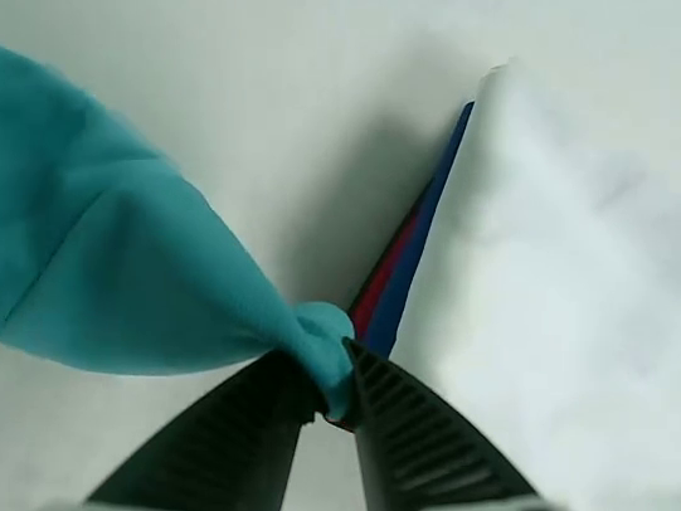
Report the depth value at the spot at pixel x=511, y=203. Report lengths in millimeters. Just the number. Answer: 173
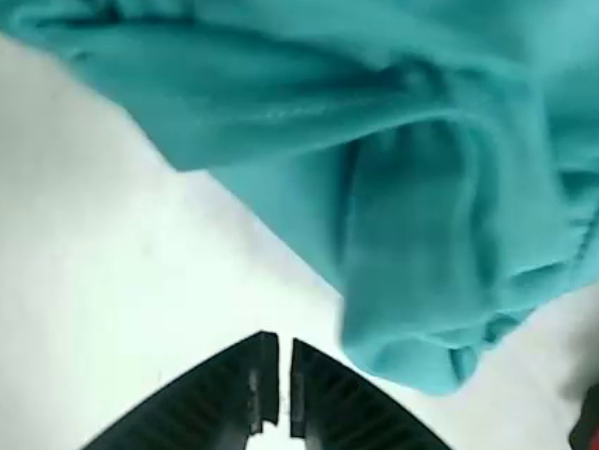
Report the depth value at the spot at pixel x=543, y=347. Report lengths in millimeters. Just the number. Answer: 192
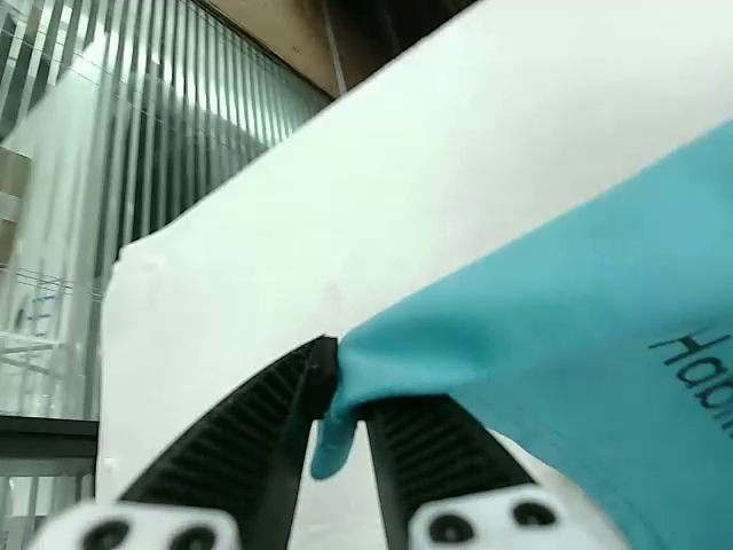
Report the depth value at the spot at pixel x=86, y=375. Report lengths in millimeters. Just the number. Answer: 553
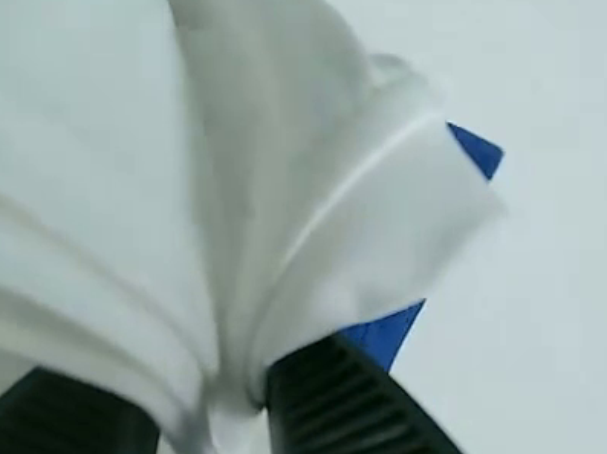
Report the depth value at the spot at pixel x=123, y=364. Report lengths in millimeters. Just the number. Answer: 111
